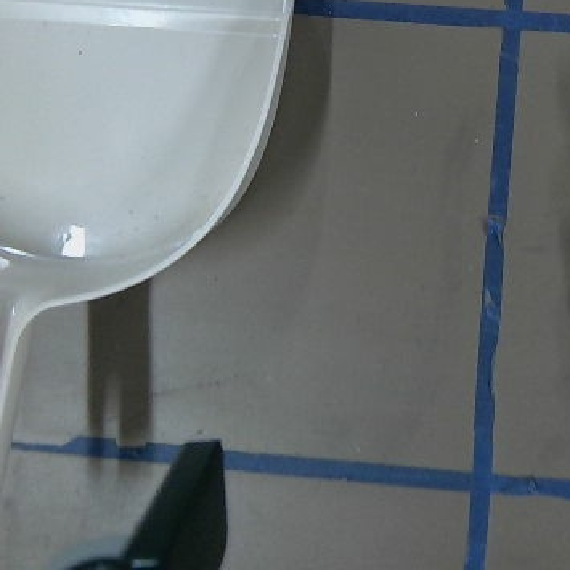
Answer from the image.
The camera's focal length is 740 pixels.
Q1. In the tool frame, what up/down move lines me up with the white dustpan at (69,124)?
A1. up 6.9 cm

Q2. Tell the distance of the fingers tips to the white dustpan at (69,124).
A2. 29.1 cm

